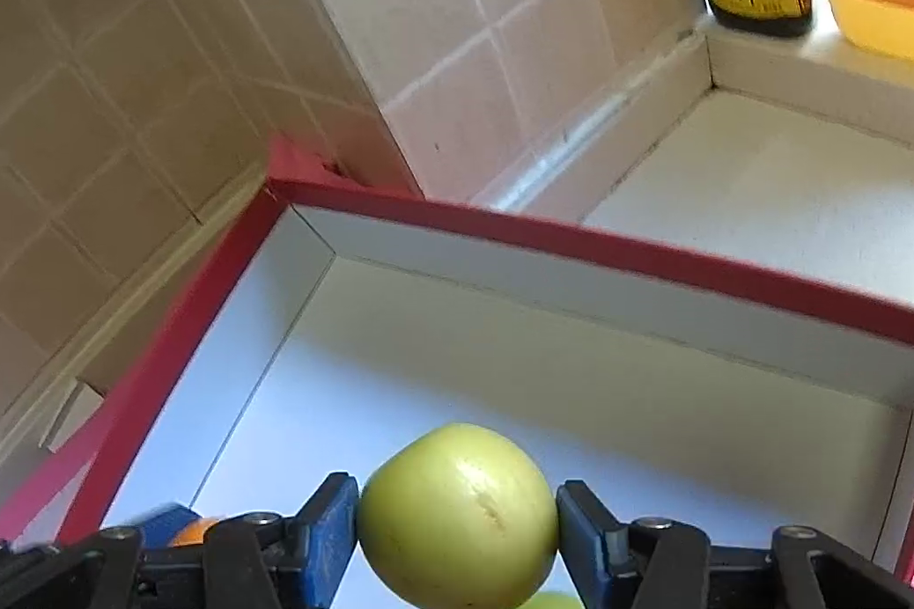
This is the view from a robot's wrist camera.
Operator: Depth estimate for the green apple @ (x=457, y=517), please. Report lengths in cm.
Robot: Maybe 11.7 cm.
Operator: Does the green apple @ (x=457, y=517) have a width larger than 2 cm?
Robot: yes
